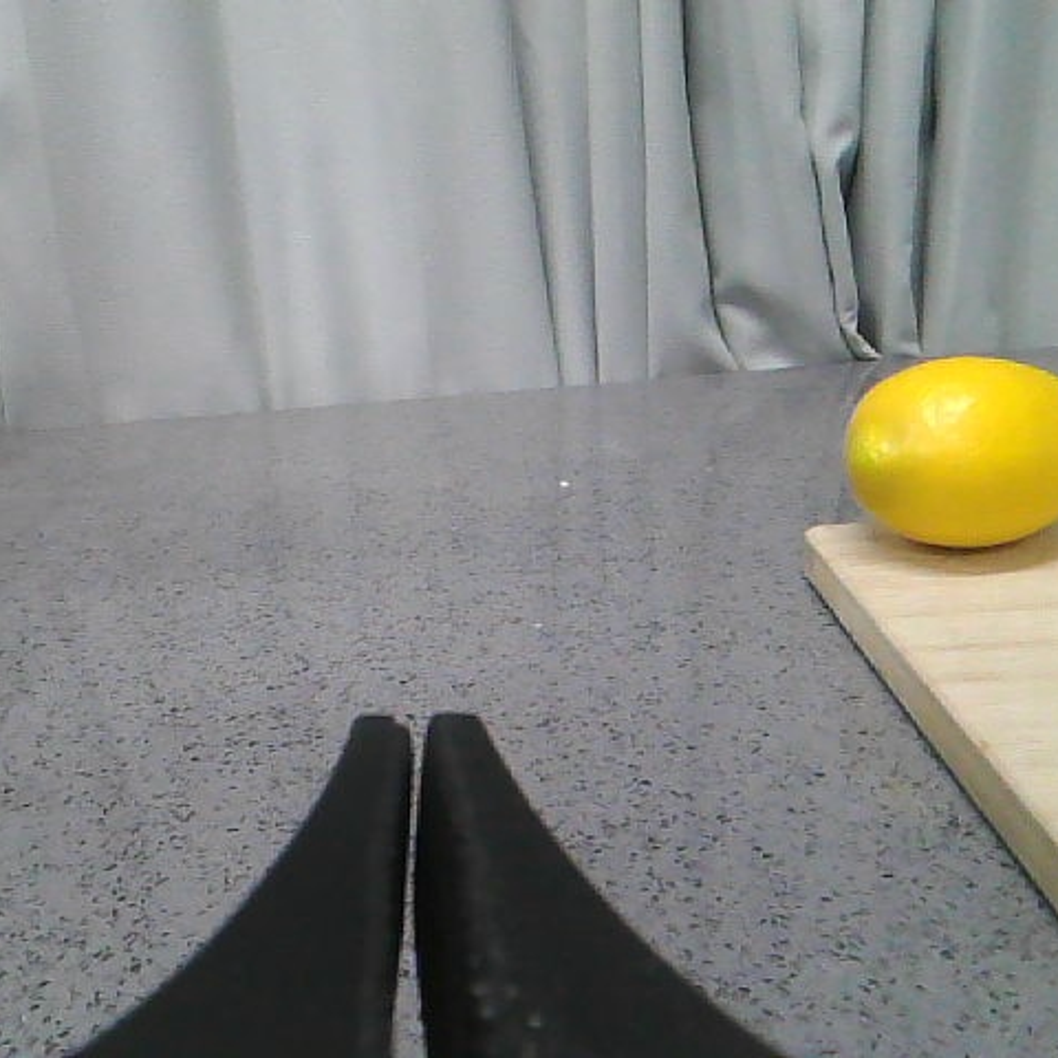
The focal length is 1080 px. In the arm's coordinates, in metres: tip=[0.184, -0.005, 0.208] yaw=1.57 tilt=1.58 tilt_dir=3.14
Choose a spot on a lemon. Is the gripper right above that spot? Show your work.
Lemon: pixel (968, 450)
Where the gripper would land: below the image
Gap right in the image ≈ 0.169 m
Gap up in the image ≈ 0.220 m
Image right, in the arm's axes = (cos(yaw), sin(yaw)) = (cos(1.57), sin(1.57)) = (0.001, 1.000)
Image up, in the arm's axes = (-sin(yaw), cos(yaw)) = (-1.000, 0.001)
Move = gap right × image right + gap up × image up = 0.169 × (0.001, 1.000) + 0.220 × (-1.000, 0.001) = (-0.220, 0.169) m
New position = tip + move = (0.184, -0.005) + (-0.220, 0.169) = (-0.036, 0.164) m
Distance to move = √((-0.220)² + 0.169²) = 0.277 m
Lined up (within 0.02 m)? 0.277 ≥ 0.02, so no
